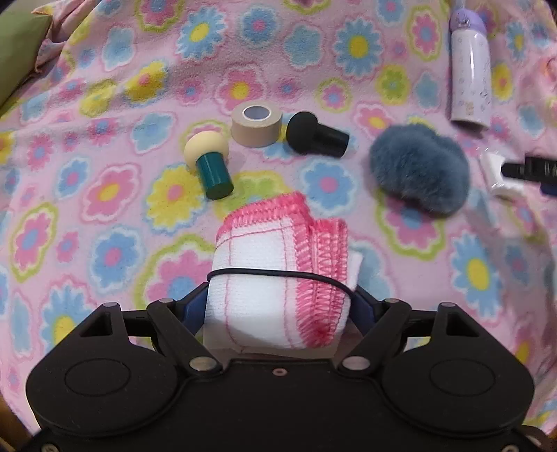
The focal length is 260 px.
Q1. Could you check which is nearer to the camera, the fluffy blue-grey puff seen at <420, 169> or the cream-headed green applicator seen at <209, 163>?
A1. fluffy blue-grey puff

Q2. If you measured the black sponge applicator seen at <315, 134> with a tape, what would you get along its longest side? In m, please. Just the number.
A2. 0.058

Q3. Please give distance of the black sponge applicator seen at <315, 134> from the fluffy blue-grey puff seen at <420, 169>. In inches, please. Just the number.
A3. 3.8

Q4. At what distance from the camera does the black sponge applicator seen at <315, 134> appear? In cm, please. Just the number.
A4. 21.7

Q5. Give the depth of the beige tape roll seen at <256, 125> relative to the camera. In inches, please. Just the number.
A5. 8.6

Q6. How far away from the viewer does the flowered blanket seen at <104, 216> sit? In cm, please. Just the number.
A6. 18.0

